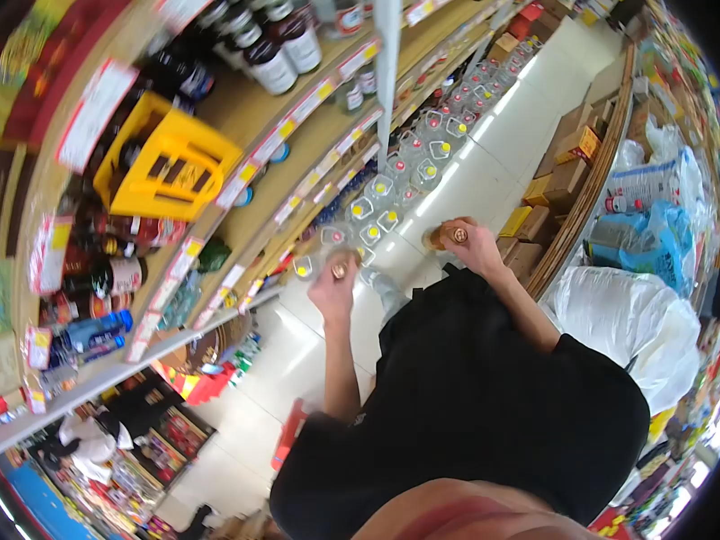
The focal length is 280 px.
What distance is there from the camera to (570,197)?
101.5cm

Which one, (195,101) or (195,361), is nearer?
(195,101)

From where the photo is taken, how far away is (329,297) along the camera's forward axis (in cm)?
52.5

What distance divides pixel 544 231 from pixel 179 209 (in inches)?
56.06

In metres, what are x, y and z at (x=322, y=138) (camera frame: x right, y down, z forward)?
(-0.090, -0.335, 0.645)

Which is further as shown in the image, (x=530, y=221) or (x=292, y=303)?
(x=292, y=303)

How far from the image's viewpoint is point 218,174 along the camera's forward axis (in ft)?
1.134

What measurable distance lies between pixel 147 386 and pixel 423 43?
266.5 cm

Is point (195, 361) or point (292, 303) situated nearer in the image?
point (195, 361)

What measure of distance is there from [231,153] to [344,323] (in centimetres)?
37.5

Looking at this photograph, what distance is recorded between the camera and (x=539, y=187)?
1.317m

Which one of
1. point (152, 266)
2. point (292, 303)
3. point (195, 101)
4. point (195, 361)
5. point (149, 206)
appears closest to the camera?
point (149, 206)

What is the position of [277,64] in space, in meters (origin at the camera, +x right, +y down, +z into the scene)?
(-0.104, -0.276, 0.281)

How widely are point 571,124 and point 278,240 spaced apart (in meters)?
1.824

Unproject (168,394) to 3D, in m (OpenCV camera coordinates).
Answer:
(-1.510, 1.002, 1.645)

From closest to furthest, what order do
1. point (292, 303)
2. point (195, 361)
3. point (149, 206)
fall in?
point (149, 206)
point (195, 361)
point (292, 303)

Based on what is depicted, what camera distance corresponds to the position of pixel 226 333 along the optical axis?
3.246 feet

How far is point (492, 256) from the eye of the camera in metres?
0.500

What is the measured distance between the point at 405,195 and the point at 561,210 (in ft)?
2.715

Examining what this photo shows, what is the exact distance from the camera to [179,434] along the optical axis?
1.435 m

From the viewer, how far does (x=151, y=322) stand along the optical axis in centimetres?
43.4

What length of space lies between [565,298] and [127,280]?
120.5cm

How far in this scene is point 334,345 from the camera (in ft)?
1.758
